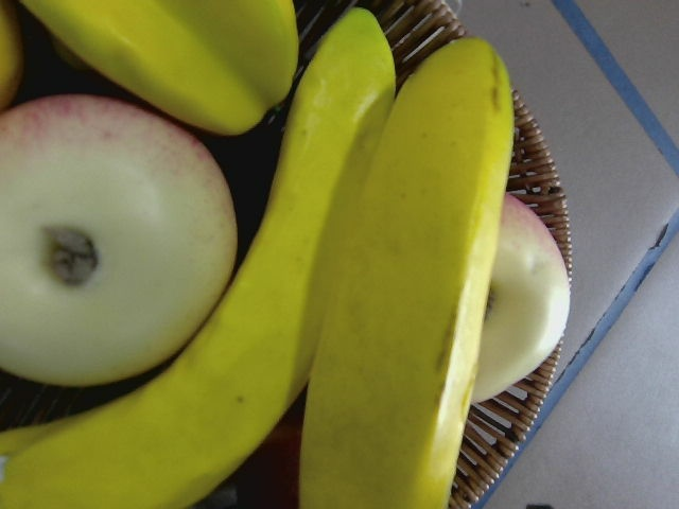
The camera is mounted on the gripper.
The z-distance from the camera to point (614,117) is 25.9 centimeters.
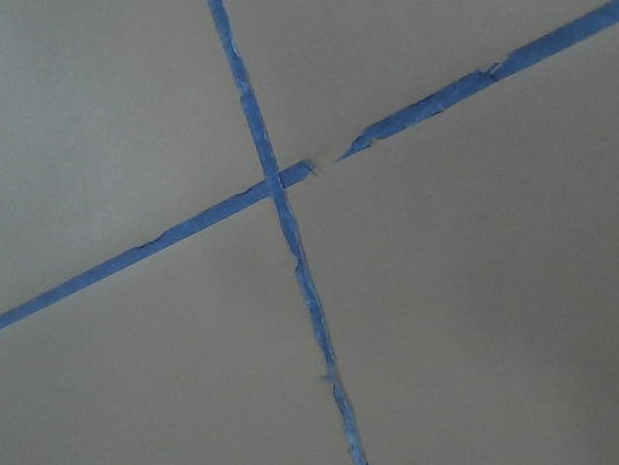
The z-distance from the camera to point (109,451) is 40.1 centimeters.
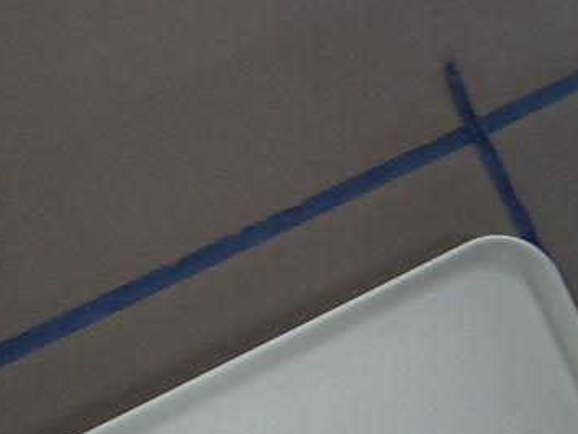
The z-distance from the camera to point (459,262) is 37.4 centimeters.
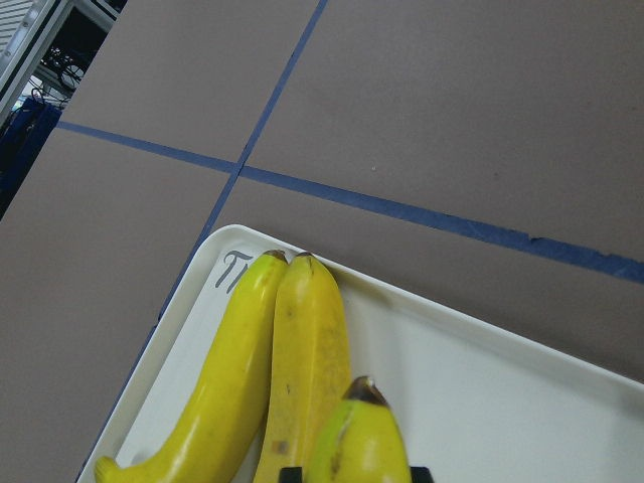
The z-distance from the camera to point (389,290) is 25.4 centimeters.
